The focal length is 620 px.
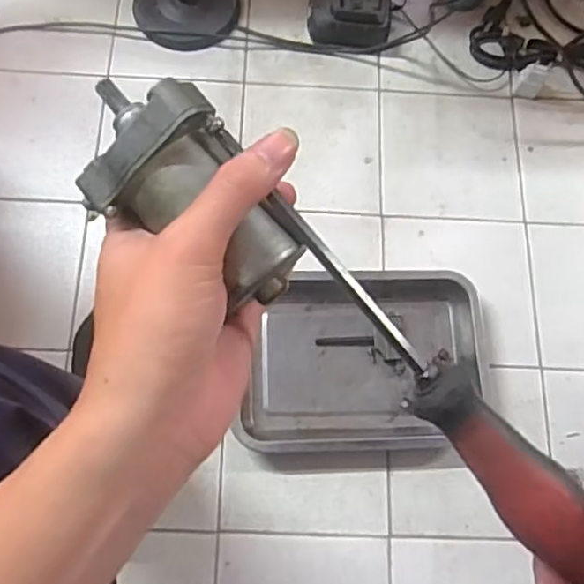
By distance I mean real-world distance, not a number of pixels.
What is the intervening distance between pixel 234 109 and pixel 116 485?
27.26 inches

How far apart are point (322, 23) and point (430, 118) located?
0.21 meters

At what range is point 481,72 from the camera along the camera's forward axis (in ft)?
2.94

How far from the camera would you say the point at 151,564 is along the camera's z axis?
0.71 metres

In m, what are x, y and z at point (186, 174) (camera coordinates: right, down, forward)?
(-0.044, -0.049, 0.251)

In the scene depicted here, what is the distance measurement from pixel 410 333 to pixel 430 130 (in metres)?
0.30

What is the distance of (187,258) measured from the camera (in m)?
0.23

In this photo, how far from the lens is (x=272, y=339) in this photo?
797 mm

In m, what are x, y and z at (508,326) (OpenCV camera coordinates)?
(0.279, 0.043, 0.815)

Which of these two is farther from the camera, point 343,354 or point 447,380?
point 343,354

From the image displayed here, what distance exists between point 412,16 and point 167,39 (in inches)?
14.68

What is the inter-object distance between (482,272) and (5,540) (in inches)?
27.82

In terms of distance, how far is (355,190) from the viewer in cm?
84.6

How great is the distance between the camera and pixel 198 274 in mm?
229

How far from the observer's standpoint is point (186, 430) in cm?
23.9

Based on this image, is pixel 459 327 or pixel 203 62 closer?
pixel 459 327

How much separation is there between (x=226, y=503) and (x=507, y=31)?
2.490 ft

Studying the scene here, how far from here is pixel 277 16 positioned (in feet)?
2.94

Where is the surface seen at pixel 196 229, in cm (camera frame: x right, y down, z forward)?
(-3.6, -2.3, 22.9)

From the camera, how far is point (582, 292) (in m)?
0.83

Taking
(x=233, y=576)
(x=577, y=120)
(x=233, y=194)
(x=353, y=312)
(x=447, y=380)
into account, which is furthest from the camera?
(x=577, y=120)

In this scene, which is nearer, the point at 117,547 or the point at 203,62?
the point at 117,547

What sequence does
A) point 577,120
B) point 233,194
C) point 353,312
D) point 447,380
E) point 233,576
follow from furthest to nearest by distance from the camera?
point 577,120, point 353,312, point 233,576, point 447,380, point 233,194
